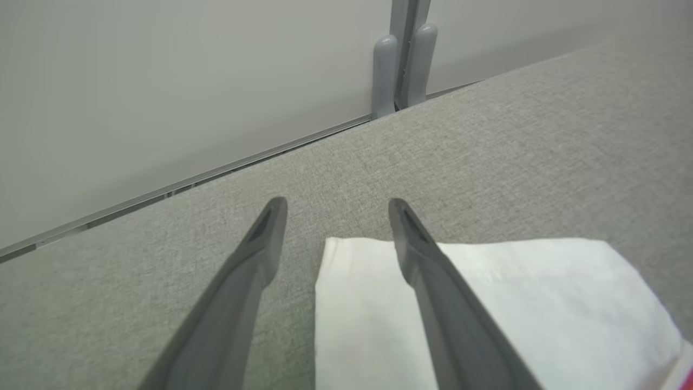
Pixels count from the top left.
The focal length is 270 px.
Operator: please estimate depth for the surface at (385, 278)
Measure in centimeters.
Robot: around 12.1 cm
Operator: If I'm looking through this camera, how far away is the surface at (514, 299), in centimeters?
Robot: around 11.0 cm
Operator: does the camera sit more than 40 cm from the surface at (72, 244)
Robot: no
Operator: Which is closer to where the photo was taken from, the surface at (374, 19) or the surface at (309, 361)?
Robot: the surface at (309, 361)
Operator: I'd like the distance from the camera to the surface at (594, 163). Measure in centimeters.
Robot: around 14.0 cm
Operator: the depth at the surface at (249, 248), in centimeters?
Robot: around 7.9 cm
